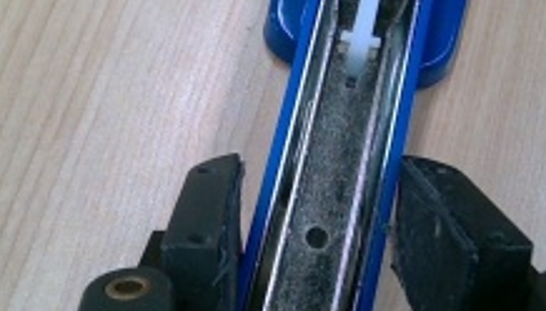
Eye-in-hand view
Input: Please tell me the depth of the surface at (507, 94) as seen from the camera. (Unit: inches) Answer in a sentence.
Output: I'd estimate 5.7 inches.
Input: depth from camera for the surface at (123, 116)
(Unit: inches) Tell me briefly.
Output: Close to 5.7 inches.
Input: is the surface at (331, 21) behind the surface at (194, 89) depth-wise
Write 1 for yes and 0 for no.
Output: 0
Input: How far apart, point to point, are the surface at (341, 58) and the surface at (123, 116)? (Unit: inches) Tell me briefly.
Output: Somewhere around 2.6 inches.
Input: What is the depth value of the surface at (106, 11)? (Unit: inches) Answer in a sentence.
Output: I'd say 6.1 inches.
Input: Give me the range from the camera to the surface at (251, 267). (Unit: inches) Answer in a sentence.
Output: I'd say 3.8 inches.
Input: the depth at the surface at (341, 58)? (Unit: inches) Answer in a sentence.
Output: The camera is 4.2 inches from the surface at (341, 58).
